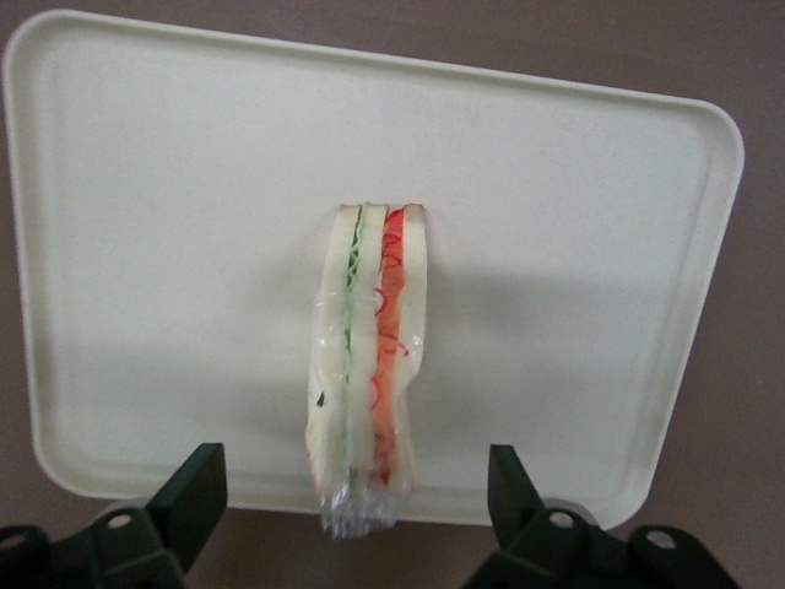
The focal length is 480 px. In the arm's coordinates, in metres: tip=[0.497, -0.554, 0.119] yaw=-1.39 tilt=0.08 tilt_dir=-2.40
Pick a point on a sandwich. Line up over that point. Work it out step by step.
Sandwich: pixel (368, 356)
Going straight down, the gripper lands at: (362, 399)
Offset right in the picture ~ 0.003 m
Offset up in the picture ~ 0.017 m
Picture right, in the arm's axes = (cos(yaw), sin(yaw)) = (cos(-1.39), sin(-1.39)) = (0.180, -0.984)
Picture up, in the arm's axes = (-sin(yaw), cos(yaw)) = (0.984, 0.180)
Move = offset right * picture right + offset up * picture up = 0.003 * (0.180, -0.984) + 0.017 * (0.984, 0.180) = (0.017, 0.000) m
Goal = tip + move = (0.497, -0.554) + (0.017, 0.000) = (0.514, -0.554) m
Length of the move = sqrt(0.017**2 + 0.000**2) = 0.017 m
Lined up before moving (within 0.02 m)? 0.017 < 0.02, so yes
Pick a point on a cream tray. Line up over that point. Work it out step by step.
Cream tray: pixel (158, 246)
Going straight down, the gripper lands at: (362, 399)
Offset right in the picture ~ -0.110 m
Offset up in the picture ~ 0.060 m
Picture right, in the arm's axes = (cos(yaw), sin(yaw)) = (cos(-1.39), sin(-1.39)) = (0.180, -0.984)
Picture up, in the arm's axes = (-sin(yaw), cos(yaw)) = (0.984, 0.180)
Move = offset right * picture right + offset up * picture up = -0.110 * (0.180, -0.984) + 0.060 * (0.984, 0.180) = (0.039, 0.119) m
Goal = tip + move = (0.497, -0.554) + (0.039, 0.119) = (0.536, -0.435) m
Length of the move = sqrt(0.039**2 + 0.119**2) = 0.125 m
Lined up before moving (within 0.02 m)? 0.125 >= 0.02, so no
